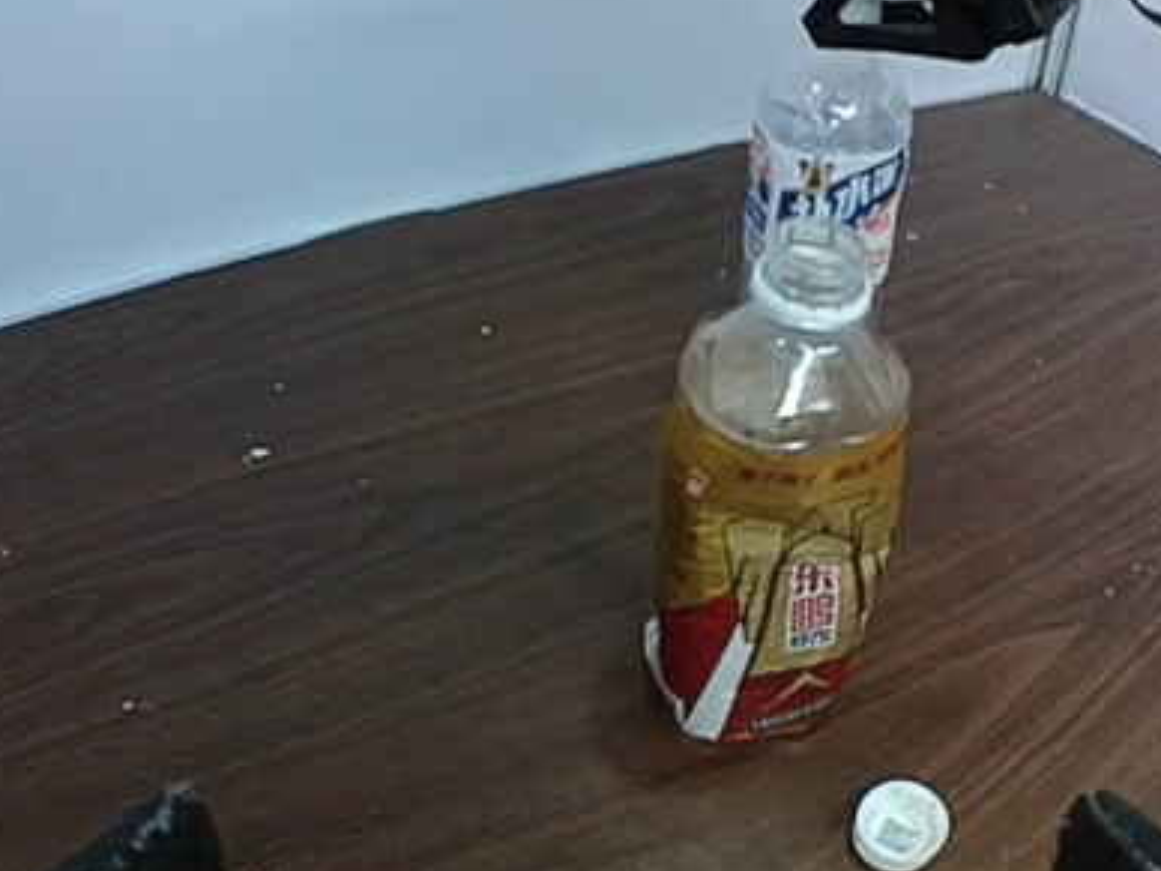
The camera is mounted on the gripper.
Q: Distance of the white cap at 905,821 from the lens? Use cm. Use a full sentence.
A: Measured from the camera, the white cap at 905,821 is 29.9 centimeters away.
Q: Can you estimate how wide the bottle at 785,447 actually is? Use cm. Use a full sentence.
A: From the image, the width of the bottle at 785,447 is estimated at 6.8 centimeters.
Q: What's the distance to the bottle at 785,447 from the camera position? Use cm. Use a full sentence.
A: The estimated depth of the bottle at 785,447 from the camera is 25.5 centimeters.
